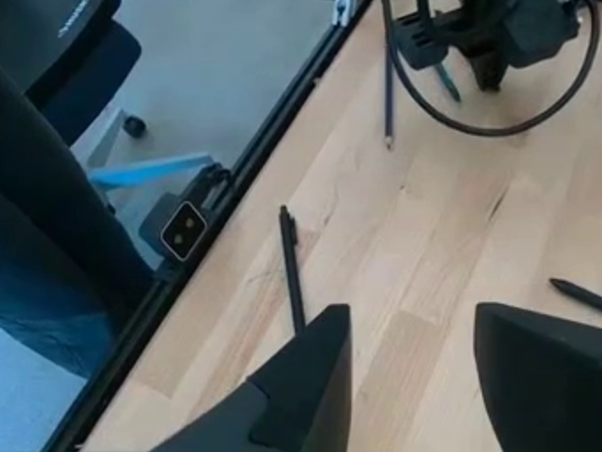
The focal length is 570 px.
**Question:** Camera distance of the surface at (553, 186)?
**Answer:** 48.4 cm or so.

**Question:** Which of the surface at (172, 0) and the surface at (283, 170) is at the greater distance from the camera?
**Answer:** Probably the surface at (172, 0).

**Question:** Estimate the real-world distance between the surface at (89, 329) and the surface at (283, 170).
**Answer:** About 70.5 cm.

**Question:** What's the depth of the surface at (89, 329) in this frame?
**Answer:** Around 111.8 cm.

